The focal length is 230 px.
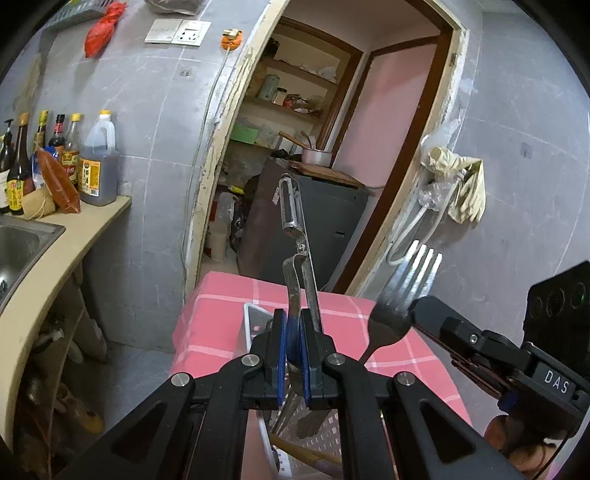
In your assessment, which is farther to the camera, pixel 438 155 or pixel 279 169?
pixel 279 169

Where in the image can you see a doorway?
[313,148]

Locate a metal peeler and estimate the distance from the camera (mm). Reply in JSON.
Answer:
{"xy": [293, 222], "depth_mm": 153}

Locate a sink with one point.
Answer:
(22,244)

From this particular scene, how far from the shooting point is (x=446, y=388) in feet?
1.02

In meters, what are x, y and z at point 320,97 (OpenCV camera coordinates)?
(0.261, -1.427, 1.658)

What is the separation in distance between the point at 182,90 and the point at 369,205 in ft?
3.58

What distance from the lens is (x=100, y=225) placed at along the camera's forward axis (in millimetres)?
377

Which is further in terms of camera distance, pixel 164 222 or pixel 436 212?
pixel 436 212

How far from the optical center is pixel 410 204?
77.7 centimetres

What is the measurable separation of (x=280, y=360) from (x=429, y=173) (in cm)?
88.8

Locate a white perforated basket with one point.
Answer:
(251, 318)

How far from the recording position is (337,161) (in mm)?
1662

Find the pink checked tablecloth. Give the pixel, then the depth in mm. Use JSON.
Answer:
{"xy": [214, 314], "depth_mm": 329}

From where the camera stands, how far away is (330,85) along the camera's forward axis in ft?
5.08

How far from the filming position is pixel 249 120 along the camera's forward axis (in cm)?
161.8

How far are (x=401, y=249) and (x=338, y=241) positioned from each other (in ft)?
1.52

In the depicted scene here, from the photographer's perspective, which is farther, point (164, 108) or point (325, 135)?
point (325, 135)

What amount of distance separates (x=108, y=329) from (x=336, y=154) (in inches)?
75.56

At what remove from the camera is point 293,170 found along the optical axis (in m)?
1.09

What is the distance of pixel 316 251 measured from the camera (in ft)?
4.28

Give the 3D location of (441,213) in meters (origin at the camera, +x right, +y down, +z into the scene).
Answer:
(0.539, -0.157, 0.679)

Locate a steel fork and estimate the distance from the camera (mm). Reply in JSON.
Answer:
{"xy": [406, 281], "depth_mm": 119}
